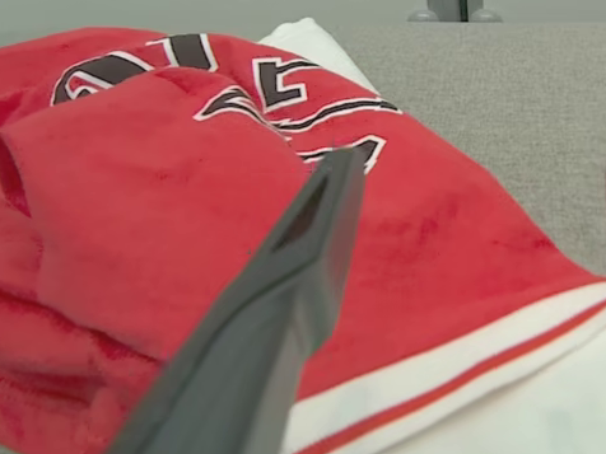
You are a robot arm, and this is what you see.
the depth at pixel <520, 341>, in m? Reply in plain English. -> Measured from the camera, pixel <520, 341> is 0.149 m away.
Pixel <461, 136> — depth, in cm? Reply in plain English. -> Pixel <461, 136> sits 26.2 cm from the camera.
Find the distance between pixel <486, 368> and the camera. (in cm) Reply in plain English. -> Relative to the camera, pixel <486, 368> sits at a depth of 14.6 cm.
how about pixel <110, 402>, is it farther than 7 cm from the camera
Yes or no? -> yes
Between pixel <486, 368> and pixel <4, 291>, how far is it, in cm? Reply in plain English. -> As the crow flies, pixel <4, 291> to pixel <486, 368> is 12.3 cm.
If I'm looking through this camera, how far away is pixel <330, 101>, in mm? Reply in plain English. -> The estimated depth of pixel <330, 101> from the camera is 240 mm.
